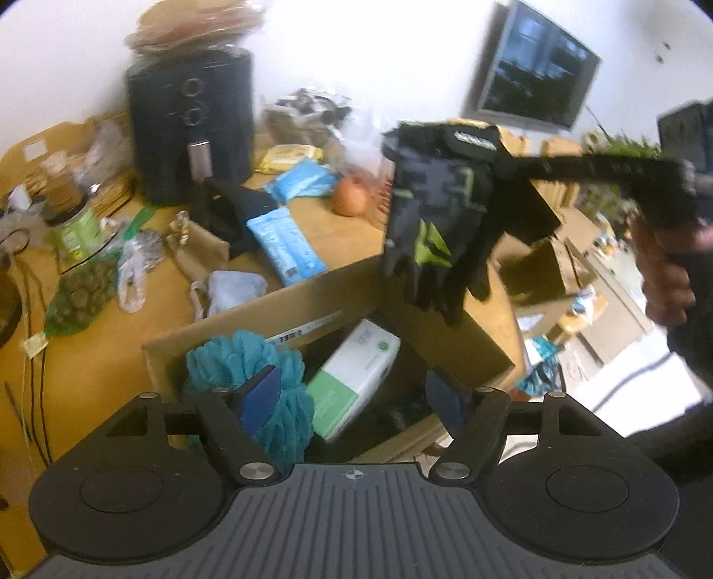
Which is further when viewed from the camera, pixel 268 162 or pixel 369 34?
pixel 369 34

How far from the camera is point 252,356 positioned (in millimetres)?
213

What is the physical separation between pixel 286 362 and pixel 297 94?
648mm

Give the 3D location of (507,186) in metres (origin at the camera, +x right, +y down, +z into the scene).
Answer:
(0.099, -0.070, 0.189)

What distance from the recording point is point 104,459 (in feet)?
0.167

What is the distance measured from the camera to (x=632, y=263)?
4.370ft

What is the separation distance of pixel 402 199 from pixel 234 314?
5.96 inches

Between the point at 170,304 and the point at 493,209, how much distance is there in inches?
16.61

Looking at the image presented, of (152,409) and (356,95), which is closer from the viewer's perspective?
(152,409)

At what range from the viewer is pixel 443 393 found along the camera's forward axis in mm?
112

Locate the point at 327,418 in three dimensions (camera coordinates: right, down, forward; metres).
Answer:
(-0.023, 0.106, 0.272)

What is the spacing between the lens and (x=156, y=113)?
400 mm

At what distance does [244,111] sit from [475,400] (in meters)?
0.590

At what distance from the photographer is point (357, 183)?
0.574 m

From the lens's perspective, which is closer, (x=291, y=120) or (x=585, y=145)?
(x=291, y=120)

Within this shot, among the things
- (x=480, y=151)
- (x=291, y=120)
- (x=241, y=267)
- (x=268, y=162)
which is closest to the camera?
(x=480, y=151)

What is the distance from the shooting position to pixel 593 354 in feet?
4.578

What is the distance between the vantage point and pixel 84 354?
1.117ft

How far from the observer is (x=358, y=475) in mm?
59

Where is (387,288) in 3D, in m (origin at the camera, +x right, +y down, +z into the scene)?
(0.035, -0.007, 0.342)

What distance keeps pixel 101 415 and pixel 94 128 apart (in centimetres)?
70.0

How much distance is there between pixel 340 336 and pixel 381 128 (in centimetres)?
50.2

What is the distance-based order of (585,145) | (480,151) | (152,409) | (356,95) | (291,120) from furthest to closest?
(585,145)
(356,95)
(291,120)
(480,151)
(152,409)
